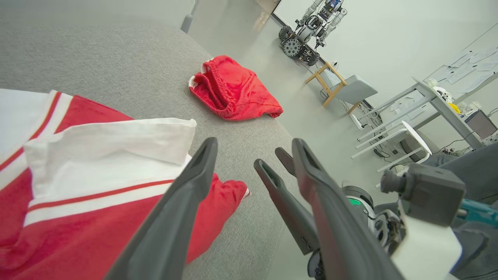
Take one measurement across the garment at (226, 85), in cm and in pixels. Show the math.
Physical size ≈ 14.2 cm
Edges: (203, 64), (259, 116)
Size in pixels = √((259 − 203)² + (116 − 64)²) = 76 px
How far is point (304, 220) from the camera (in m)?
0.137
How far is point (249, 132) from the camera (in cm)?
35.7
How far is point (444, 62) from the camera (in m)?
2.517
